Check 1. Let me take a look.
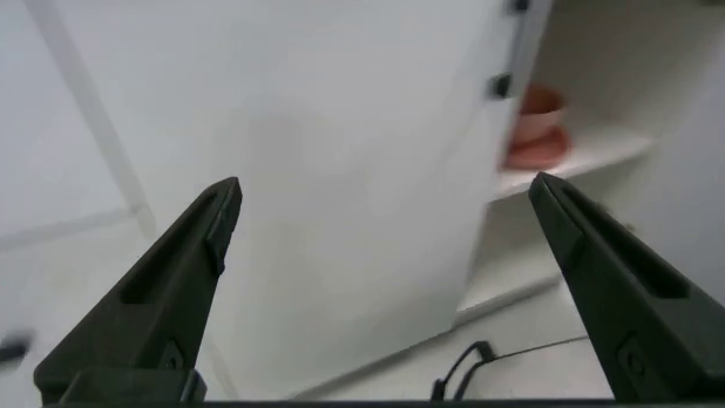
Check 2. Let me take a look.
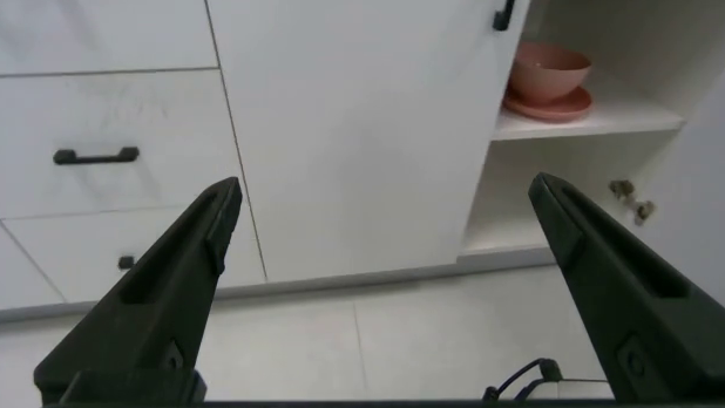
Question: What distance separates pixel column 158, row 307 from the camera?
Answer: 7.6 centimetres.

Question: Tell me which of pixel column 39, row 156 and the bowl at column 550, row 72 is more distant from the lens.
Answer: The bowl at column 550, row 72.

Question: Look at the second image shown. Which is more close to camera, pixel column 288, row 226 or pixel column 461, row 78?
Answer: Pixel column 461, row 78.

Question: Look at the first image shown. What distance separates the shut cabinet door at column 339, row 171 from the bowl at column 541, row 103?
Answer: 44.0 centimetres.

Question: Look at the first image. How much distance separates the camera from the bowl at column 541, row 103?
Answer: 63.7 centimetres.

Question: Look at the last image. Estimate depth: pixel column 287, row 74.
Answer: 49.4 centimetres.

